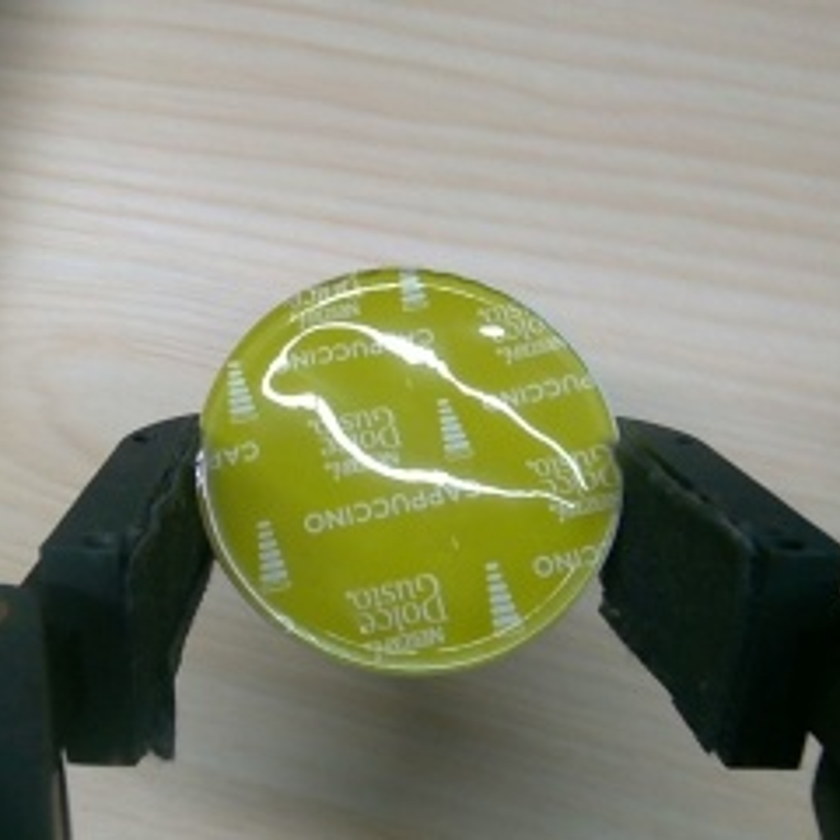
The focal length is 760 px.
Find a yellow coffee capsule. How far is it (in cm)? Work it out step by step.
Location: (411, 474)
Opposite edges: (201, 470), (617, 470)
Size in the image = 617 - 201 = 416 px
True size ≈ 4.5 cm
Depth = focal length · true size / size in the image = 760 · 4.5 / 416 = 8.2 cm
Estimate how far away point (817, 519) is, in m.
0.148
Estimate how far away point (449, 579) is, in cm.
7.8
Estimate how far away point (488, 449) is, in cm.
8.1
